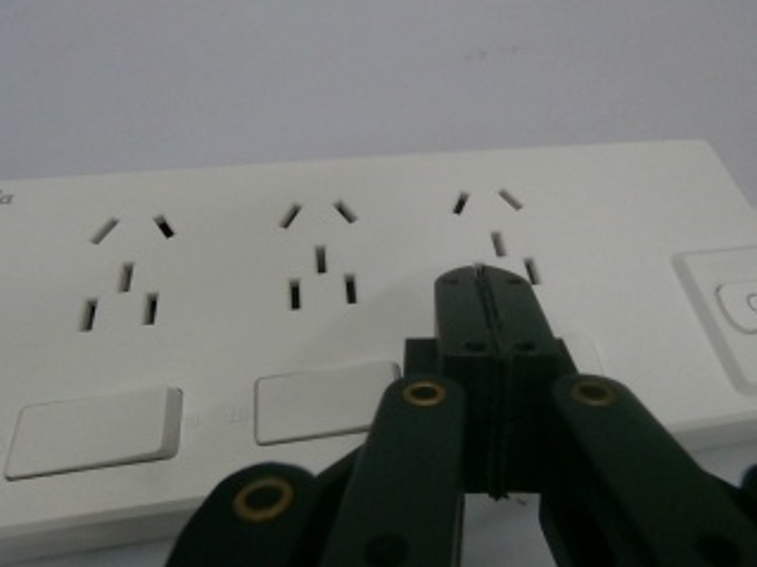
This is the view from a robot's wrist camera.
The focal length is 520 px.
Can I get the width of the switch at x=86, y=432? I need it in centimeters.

1.4 cm

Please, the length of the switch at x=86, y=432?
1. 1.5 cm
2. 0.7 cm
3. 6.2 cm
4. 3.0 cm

4

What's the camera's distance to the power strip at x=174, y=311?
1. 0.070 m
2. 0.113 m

2

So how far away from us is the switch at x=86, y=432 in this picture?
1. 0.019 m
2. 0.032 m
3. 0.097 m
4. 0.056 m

3

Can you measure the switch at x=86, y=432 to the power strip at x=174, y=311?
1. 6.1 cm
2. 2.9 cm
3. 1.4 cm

2

